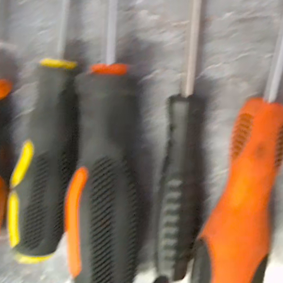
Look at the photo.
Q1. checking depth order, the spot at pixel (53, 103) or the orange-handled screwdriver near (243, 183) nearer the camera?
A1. orange-handled screwdriver near (243, 183)

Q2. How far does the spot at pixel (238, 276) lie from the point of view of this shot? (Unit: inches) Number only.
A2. 5.4

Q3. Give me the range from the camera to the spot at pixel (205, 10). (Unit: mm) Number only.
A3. 153

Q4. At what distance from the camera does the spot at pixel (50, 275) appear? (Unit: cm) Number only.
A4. 21.2

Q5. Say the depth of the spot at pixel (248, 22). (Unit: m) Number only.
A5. 0.145

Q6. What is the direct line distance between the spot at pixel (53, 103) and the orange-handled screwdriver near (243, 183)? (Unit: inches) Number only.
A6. 3.5

